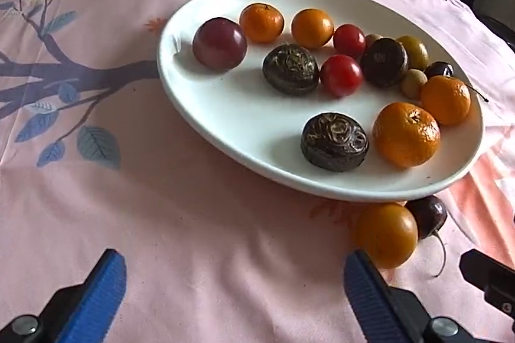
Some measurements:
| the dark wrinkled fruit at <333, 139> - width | 4.1 centimetres |
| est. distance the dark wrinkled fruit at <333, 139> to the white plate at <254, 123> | 5.7 centimetres |
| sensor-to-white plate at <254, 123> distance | 24.1 centimetres |
